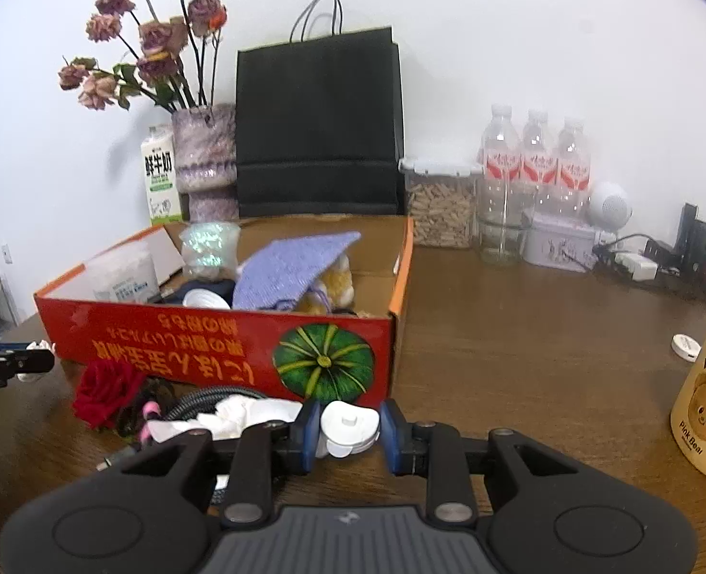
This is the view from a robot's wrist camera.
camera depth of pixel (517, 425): 19.4 cm.
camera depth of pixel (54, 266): 92.3 cm.
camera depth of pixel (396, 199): 49.2 cm.
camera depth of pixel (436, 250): 50.2 cm.
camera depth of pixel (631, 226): 50.2 cm.
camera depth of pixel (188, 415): 19.4 cm.
